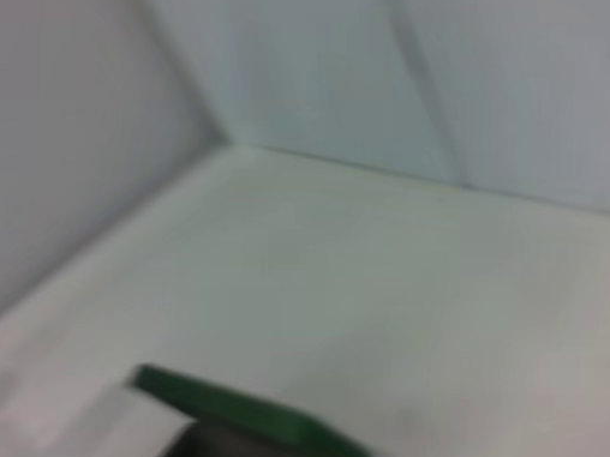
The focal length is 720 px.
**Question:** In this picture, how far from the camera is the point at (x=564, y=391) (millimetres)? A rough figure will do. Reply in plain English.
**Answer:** It's 407mm away.

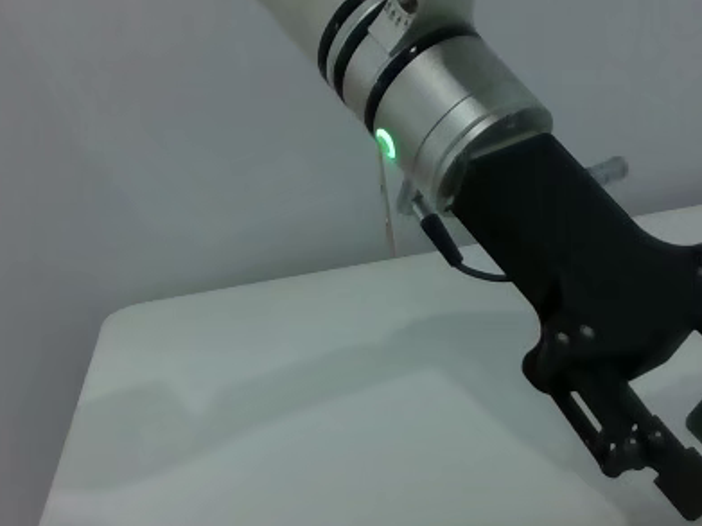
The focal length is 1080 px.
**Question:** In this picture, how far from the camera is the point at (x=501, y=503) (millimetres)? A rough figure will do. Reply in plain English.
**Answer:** It's 478mm away.

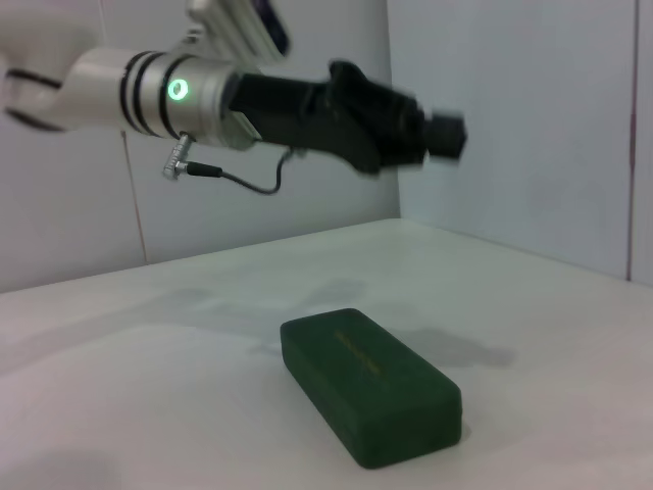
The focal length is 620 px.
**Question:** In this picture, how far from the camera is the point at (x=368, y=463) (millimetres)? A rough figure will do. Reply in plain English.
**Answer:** It's 332mm away.

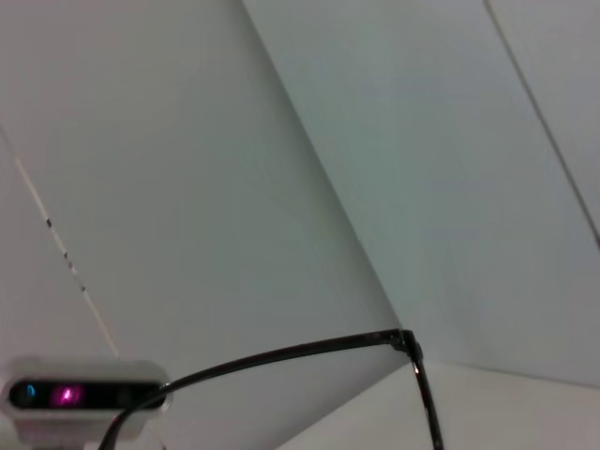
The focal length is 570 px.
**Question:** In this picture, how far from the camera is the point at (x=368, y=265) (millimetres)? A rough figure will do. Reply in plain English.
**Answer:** It's 829mm away.

